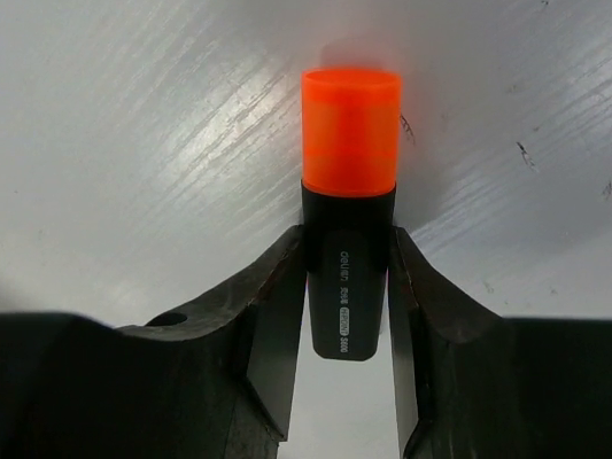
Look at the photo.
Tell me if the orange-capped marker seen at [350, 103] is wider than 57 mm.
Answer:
No
